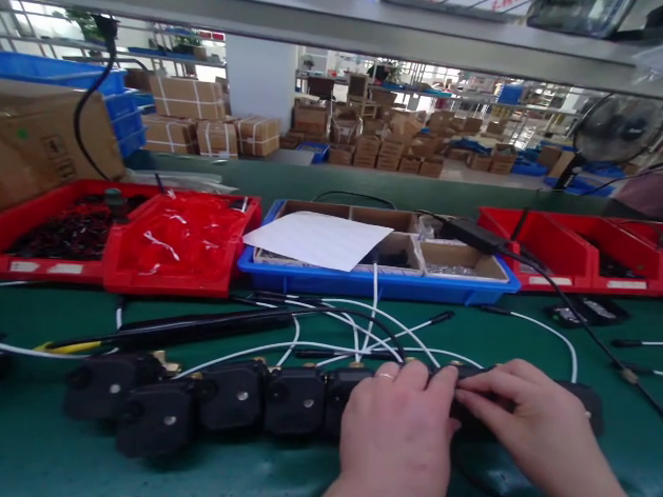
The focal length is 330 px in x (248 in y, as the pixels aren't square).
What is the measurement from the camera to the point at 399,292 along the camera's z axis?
504 millimetres

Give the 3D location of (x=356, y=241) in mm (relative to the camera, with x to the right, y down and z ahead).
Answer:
(43, -16, 542)

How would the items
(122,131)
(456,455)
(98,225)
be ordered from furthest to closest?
(122,131)
(98,225)
(456,455)

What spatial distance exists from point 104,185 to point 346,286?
0.50 meters

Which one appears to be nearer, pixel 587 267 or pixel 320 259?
pixel 320 259

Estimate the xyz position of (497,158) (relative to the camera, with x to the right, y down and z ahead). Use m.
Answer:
(1.921, -1.373, 3.574)

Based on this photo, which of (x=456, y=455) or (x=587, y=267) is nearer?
(x=456, y=455)

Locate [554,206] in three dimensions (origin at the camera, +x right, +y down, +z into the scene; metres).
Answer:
(1.038, -0.259, 1.423)

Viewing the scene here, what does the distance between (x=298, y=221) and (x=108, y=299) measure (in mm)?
314

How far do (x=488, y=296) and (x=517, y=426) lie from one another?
1.001 feet

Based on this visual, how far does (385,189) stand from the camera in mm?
1014

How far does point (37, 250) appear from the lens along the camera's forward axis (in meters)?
0.51

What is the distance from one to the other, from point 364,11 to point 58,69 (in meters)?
1.08

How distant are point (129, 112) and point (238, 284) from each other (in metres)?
0.86

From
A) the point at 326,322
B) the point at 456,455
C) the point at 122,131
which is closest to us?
the point at 456,455

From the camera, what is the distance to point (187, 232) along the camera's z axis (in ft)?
1.72

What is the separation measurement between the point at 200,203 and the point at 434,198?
25.31 inches

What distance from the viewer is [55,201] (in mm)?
579

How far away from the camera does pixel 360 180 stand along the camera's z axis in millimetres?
1113

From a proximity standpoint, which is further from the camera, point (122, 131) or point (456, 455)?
point (122, 131)

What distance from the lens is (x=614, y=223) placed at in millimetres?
686

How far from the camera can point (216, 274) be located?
48.2cm

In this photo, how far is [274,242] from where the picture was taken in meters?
0.54
